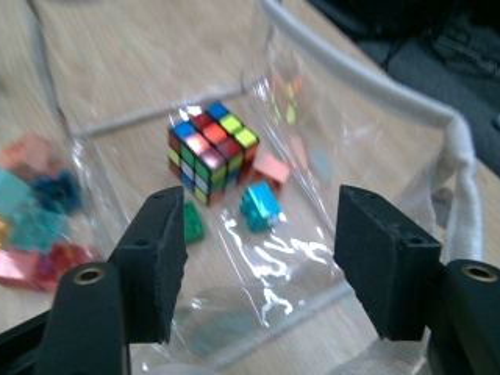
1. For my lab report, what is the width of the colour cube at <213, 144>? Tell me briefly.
Just about 7.2 cm.
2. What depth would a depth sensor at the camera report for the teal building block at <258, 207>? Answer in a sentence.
It's roughly 27.9 cm from the lens.
